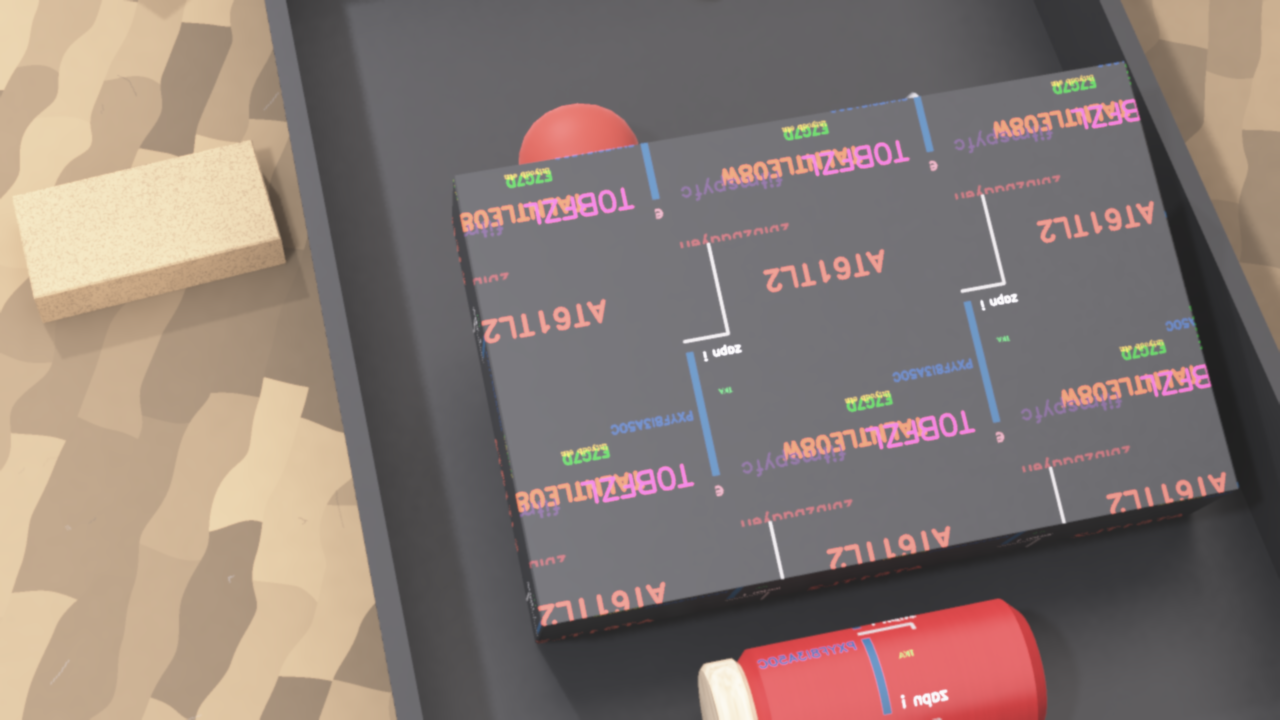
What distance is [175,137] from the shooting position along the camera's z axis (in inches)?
45.56

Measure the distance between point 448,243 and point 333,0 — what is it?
169 mm

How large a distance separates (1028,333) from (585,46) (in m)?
0.316

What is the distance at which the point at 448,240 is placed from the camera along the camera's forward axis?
3.677 ft

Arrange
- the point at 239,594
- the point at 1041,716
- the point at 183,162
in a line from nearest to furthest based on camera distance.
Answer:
the point at 1041,716, the point at 239,594, the point at 183,162

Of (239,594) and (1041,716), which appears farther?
(239,594)

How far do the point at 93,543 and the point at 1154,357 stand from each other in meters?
0.470

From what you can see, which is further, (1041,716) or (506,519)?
(506,519)

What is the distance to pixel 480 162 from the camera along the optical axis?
3.764 feet

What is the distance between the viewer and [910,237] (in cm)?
99.4

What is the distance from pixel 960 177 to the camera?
39.47 inches

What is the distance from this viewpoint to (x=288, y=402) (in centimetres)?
107.3

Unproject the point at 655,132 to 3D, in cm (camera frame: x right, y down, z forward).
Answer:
(0.8, -11.3, 115.9)

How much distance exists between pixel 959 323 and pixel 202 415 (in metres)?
0.348

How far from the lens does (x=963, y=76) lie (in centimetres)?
118.1

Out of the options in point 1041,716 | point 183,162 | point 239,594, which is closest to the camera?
point 1041,716

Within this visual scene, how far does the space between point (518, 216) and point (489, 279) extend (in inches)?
1.19

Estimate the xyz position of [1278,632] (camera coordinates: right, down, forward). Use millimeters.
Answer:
(277, 118, 1010)

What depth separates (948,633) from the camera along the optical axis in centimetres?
94.3

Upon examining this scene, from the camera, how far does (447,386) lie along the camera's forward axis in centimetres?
107.5

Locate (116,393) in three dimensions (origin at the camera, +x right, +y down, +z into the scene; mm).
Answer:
(-242, 15, 1074)
